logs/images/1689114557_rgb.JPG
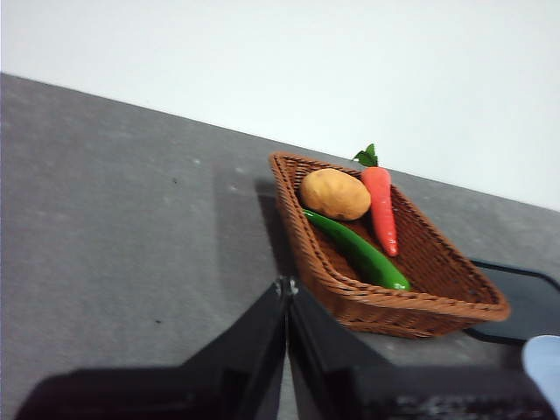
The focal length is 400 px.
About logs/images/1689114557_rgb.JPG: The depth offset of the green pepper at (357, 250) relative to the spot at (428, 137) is -17.4 inches.
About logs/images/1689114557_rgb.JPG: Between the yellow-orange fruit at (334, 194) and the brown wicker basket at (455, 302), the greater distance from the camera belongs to the yellow-orange fruit.
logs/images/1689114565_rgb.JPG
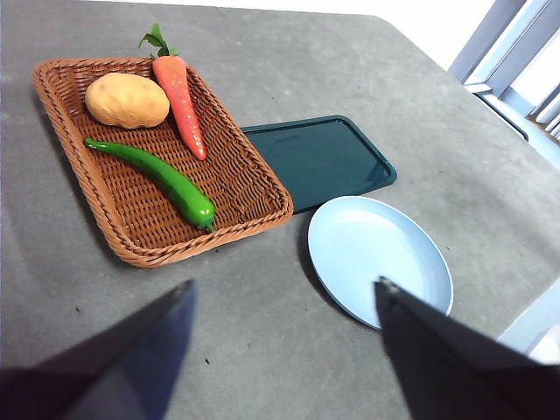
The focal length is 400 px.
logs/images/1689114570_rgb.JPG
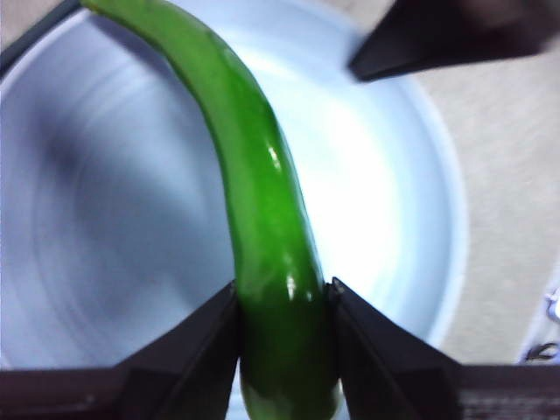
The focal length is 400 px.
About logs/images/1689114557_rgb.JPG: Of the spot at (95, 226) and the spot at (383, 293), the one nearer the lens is the spot at (383, 293).
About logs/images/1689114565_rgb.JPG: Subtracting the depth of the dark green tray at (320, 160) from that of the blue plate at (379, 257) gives -3.1 inches.
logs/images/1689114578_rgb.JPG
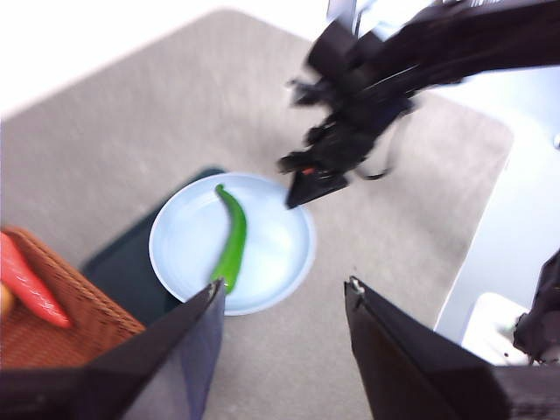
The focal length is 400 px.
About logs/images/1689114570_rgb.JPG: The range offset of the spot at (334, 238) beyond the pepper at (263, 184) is 5.5 inches.
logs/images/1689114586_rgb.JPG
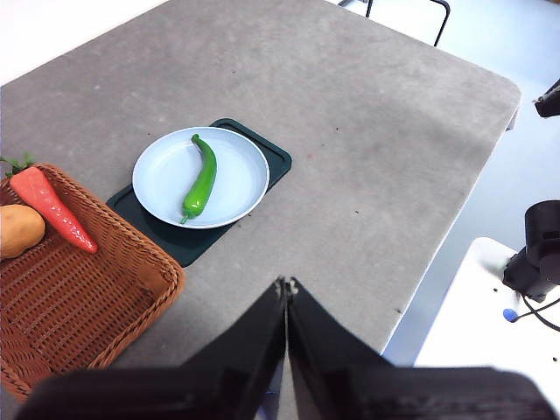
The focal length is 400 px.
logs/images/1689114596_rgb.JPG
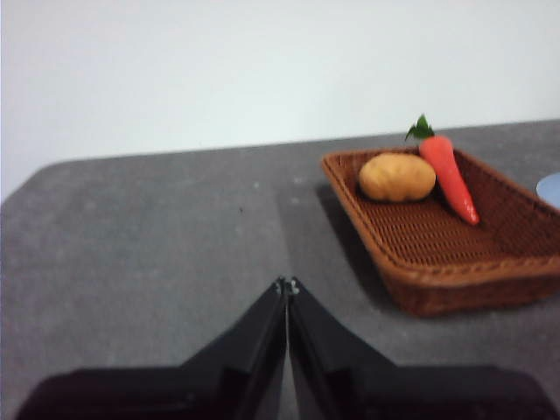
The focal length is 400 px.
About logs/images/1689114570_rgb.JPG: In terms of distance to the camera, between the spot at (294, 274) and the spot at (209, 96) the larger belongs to the spot at (209, 96).
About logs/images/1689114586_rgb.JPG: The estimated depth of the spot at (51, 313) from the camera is 18.5 inches.
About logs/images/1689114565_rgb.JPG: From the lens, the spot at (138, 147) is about 18.8 inches away.
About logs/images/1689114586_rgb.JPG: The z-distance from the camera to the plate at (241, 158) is 25.6 inches.
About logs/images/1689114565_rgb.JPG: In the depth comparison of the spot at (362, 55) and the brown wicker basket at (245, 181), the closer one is the brown wicker basket at (245, 181).
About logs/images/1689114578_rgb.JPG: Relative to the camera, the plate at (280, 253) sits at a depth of 22.4 inches.
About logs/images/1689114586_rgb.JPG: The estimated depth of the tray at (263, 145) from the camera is 26.4 inches.
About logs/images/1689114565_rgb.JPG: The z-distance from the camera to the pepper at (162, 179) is 16.8 inches.
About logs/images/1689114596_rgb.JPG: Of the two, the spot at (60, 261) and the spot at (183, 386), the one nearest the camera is the spot at (183, 386).
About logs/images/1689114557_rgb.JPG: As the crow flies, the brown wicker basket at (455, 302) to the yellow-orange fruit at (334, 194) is 8.0 inches.
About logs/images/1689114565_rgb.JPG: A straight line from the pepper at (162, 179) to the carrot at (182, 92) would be 5.1 inches long.
